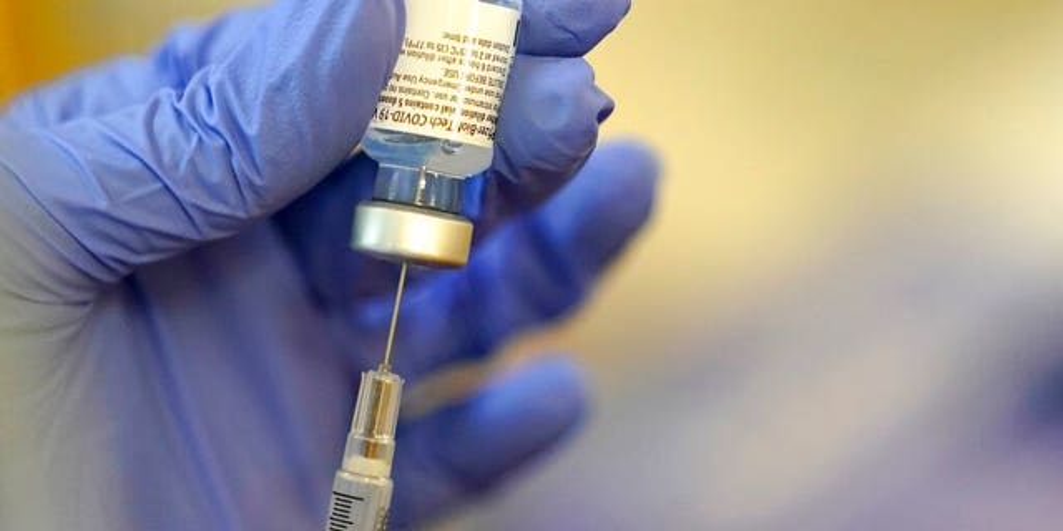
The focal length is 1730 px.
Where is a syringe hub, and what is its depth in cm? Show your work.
Pixel: (374, 425)
Opposite edges: (366, 475), (384, 372)
Size in pixels = √((384 − 366)² + (475 − 372)²) = 105 px
Physical size ≈ 1.1 cm
Distance from the camera = focal length × physical size ÷ size in pixels = 1730 × 1.1 ÷ 105 = 18.1 cm
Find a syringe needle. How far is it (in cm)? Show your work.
Pixel: (394, 322)
Opposite edges: (384, 370), (404, 263)
Size in pixels = √((404 − 384)² + (370 − 263)²) = 109 px
Physical size ≈ 1.2 cm
Distance from the camera = focal length × physical size ÷ size in pixels = 1730 × 1.2 ÷ 109 = 19.0 cm
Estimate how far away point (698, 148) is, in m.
0.254
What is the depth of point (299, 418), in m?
0.215
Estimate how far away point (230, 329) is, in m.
0.212
